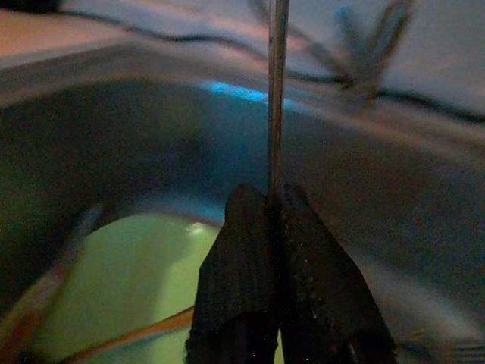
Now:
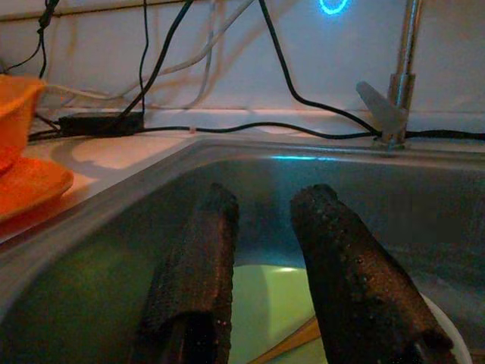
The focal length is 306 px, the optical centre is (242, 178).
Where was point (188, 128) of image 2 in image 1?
[119, 23]
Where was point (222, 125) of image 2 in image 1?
[165, 28]
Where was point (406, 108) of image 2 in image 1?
[389, 57]
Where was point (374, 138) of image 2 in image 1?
[343, 87]
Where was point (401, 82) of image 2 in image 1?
[394, 20]
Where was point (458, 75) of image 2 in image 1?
[461, 29]
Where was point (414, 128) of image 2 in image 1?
[389, 84]
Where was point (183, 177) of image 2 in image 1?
[83, 89]
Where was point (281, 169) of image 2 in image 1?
[222, 103]
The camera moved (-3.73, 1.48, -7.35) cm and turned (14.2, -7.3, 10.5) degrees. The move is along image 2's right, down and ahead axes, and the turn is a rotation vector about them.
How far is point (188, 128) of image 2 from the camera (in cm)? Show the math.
Same point in image 1: (119, 23)
Lens distortion: small
With the camera's turn undone = (119, 23) rotated by (-14.2, 7.3, -10.5) degrees = (153, 131)
Disparity in x = 153 - 188 = -35 px
Pixels from centre = 153 - 242 = -89 px
Depth = (focal length × move right - pixels from centre × move ahead) / disparity = (306 × (-3.73) - (-89) × (-7.35)) / (-35) = (-1141.38 - 654.15) / (-35) = -1795.53 / (-35) = 51.3 cm
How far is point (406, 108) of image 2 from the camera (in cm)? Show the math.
Same point in image 1: (389, 57)
Lens distortion: small
With the camera's turn undone = (389, 57) rotated by (-14.2, 7.3, -10.5) degrees = (408, 106)
Disparity in x = 408 - 406 = 2 px, too small to triangulate
Depth ≈ 37.7 cm
